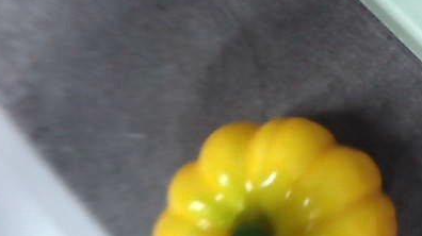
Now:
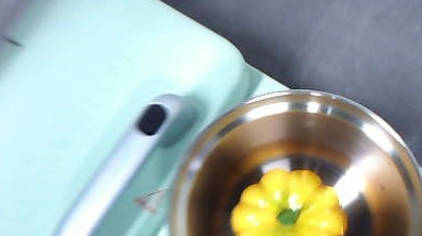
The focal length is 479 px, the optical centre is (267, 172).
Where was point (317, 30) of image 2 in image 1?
out of view
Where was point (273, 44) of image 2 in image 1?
out of view
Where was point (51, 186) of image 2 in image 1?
out of view
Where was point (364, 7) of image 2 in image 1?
out of view
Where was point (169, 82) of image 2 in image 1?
out of view
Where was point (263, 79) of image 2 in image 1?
out of view
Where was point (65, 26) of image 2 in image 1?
out of view
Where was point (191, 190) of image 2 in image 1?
out of view
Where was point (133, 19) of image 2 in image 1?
out of view
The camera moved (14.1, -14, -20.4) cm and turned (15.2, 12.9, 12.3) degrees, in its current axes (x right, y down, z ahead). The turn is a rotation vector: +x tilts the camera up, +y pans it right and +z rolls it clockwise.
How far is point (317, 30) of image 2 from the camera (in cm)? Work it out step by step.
Match in image 1: out of view, so can't triangulate
Depth by eye ≈ 43.2 cm
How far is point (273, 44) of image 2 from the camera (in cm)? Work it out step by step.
Match in image 1: out of view, so can't triangulate
Depth by eye ≈ 43.1 cm
